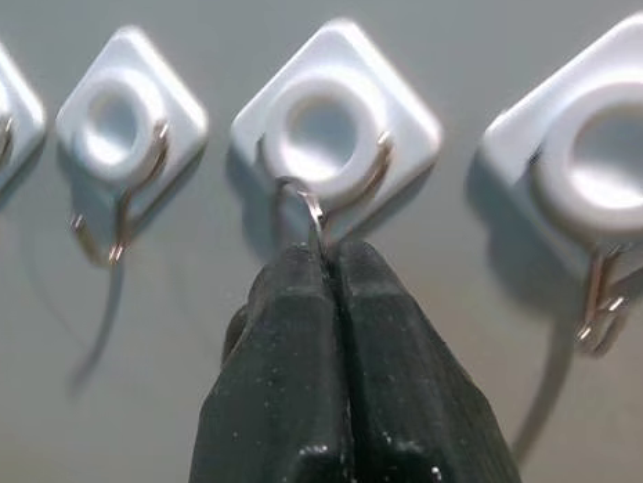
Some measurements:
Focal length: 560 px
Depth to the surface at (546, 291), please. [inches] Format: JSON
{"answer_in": 4.9}
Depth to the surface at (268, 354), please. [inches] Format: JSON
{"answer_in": 2.6}
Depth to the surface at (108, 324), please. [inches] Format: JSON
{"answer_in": 6.9}
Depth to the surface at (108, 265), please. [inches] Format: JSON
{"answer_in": 6.8}
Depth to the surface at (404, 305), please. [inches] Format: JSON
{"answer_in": 3.0}
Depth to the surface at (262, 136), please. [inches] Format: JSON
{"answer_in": 5.5}
